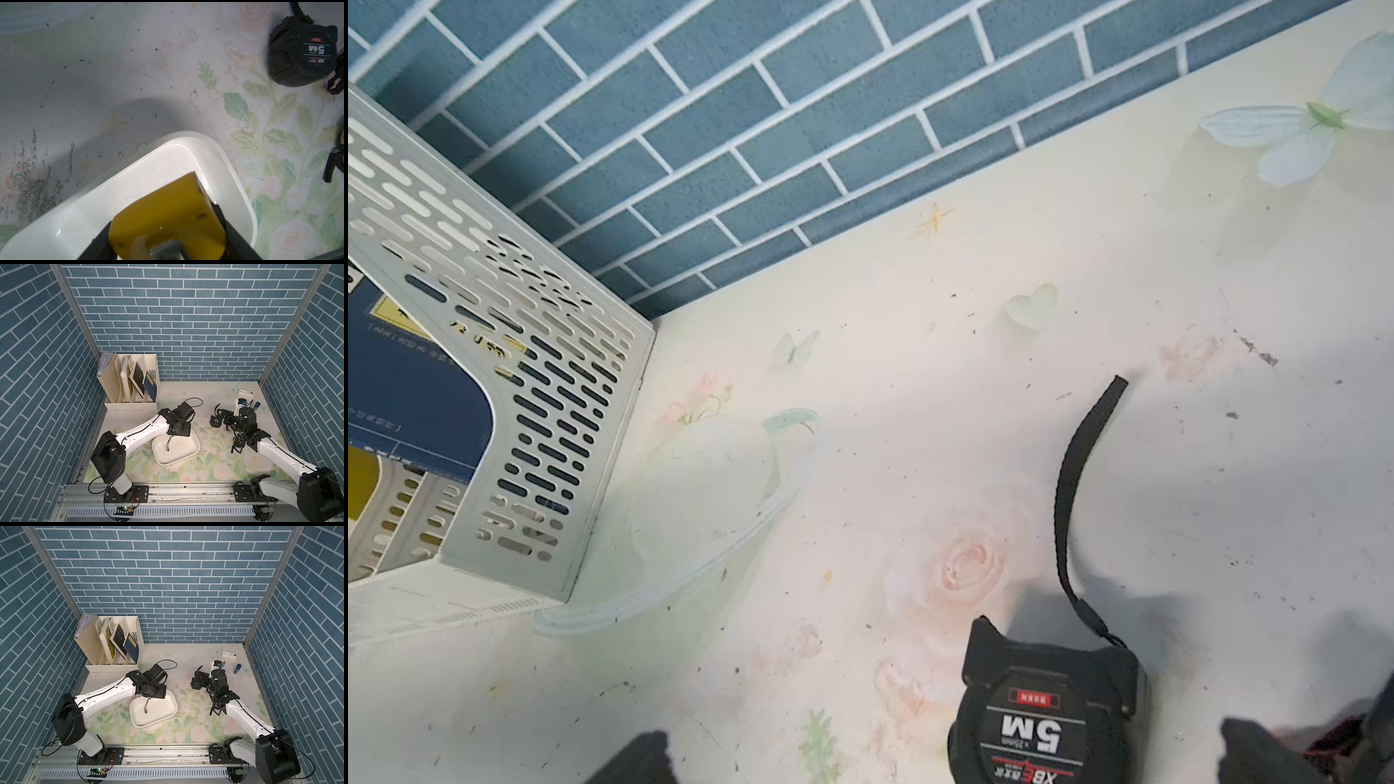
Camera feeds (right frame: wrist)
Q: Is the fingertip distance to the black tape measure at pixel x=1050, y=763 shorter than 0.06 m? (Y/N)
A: N
